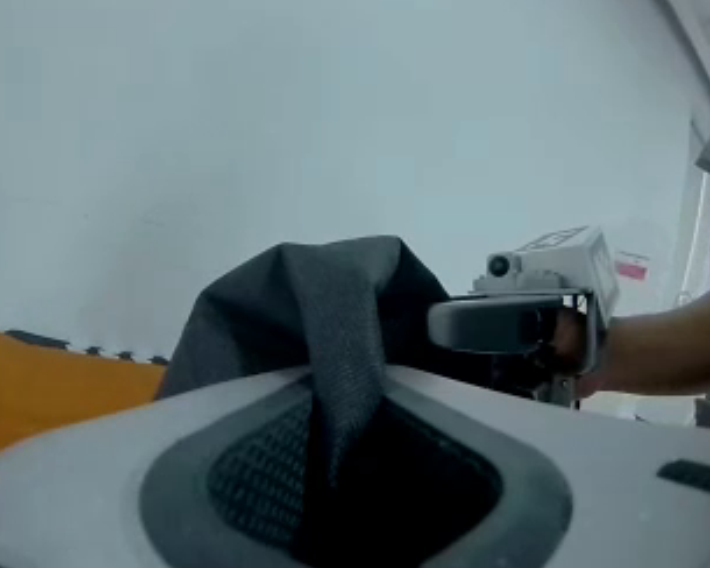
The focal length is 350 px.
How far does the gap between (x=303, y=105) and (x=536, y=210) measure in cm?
88.8

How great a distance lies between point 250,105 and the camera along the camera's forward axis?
0.64 meters

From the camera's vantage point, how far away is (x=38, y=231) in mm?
528

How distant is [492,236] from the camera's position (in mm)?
1072

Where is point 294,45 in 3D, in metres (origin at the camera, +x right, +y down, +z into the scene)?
(-0.132, -0.512, 0.637)

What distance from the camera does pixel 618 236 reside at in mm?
1359

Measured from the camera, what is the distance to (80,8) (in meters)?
0.42

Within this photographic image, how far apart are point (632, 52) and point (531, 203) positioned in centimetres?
112.3

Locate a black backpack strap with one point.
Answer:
[341, 322]

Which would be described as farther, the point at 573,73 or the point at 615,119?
the point at 615,119

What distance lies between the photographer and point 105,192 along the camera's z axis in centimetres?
56.9

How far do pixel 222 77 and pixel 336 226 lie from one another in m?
0.42

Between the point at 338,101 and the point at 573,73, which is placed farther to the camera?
the point at 573,73

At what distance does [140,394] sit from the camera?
23.97 inches

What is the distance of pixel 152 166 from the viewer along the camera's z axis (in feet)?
1.96

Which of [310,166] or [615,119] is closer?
[310,166]

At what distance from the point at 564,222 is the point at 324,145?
1.02 metres

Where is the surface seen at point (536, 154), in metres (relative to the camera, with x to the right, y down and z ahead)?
(0.628, -0.415, 1.069)
